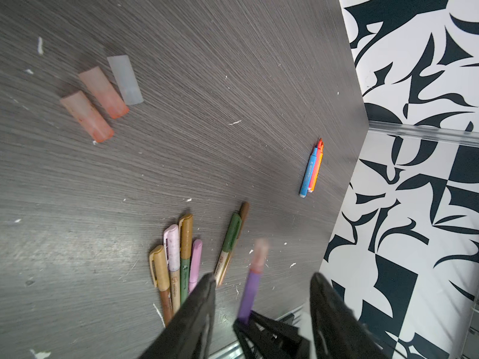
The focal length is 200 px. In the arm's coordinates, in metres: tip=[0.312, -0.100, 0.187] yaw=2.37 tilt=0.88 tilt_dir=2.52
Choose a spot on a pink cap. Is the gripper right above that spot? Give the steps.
Pink cap: pixel (75, 102)
Where the gripper would land: (127, 186)
Error right in the image ~ -0.023 m
Error up in the image ~ 0.075 m
Image right, in the arm's axes = (cos(yaw), sin(yaw)) = (cos(2.37), sin(2.37)) = (-0.717, 0.697)
Image up, in the arm's axes = (-sin(yaw), cos(yaw)) = (-0.697, -0.717)
Move = error right * image right + error up * image up = -0.023 * (-0.717, 0.697) + 0.075 * (-0.697, -0.717) = (-0.036, -0.070) m
Goal = tip + move = (0.312, -0.100) + (-0.036, -0.070) = (0.276, -0.170) m
Distance to move = sqrt((-0.036)**2 + (-0.070)**2) = 0.079 m
Lined up (within 0.02 m)? 0.079 >= 0.02, so no
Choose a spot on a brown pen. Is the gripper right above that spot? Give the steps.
Brown pen: pixel (159, 272)
Where the gripper would land: (127, 186)
Error right in the image ~ 0.010 m
Error up in the image ~ -0.106 m
Image right, in the arm's axes = (cos(yaw), sin(yaw)) = (cos(2.37), sin(2.37)) = (-0.717, 0.697)
Image up, in the arm's axes = (-sin(yaw), cos(yaw)) = (-0.697, -0.717)
Move = error right * image right + error up * image up = 0.010 * (-0.717, 0.697) + (-0.106) * (-0.697, -0.717) = (0.067, 0.083) m
Goal = tip + move = (0.312, -0.100) + (0.067, 0.083) = (0.379, -0.017) m
Distance to move = sqrt(0.067**2 + 0.083**2) = 0.107 m
Lined up (within 0.02 m)? 0.107 >= 0.02, so no
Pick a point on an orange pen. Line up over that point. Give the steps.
Orange pen: pixel (321, 144)
Where the gripper would land: (127, 186)
Error right in the image ~ 0.415 m
Error up in the image ~ -0.030 m, after correcting for the viewing angle (in raw pixels, the point is above the landing spot)
Image right, in the arm's axes = (cos(yaw), sin(yaw)) = (cos(2.37), sin(2.37)) = (-0.717, 0.697)
Image up, in the arm's axes = (-sin(yaw), cos(yaw)) = (-0.697, -0.717)
Move = error right * image right + error up * image up = 0.415 * (-0.717, 0.697) + (-0.030) * (-0.697, -0.717) = (-0.277, 0.311) m
Goal = tip + move = (0.312, -0.100) + (-0.277, 0.311) = (0.035, 0.211) m
Distance to move = sqrt((-0.277)**2 + 0.311**2) = 0.416 m
Lined up before moving (within 0.02 m)? 0.416 >= 0.02, so no
